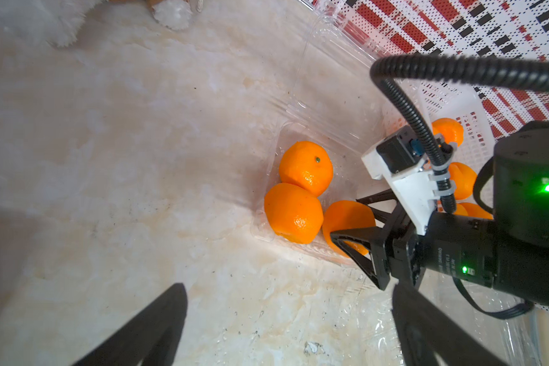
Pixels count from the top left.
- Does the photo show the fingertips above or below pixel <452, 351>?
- Above
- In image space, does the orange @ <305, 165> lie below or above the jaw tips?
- Above
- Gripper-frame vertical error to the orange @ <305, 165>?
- 2.5 centimetres down
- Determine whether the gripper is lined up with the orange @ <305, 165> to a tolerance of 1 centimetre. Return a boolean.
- False
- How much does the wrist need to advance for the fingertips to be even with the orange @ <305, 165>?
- 18.5 centimetres
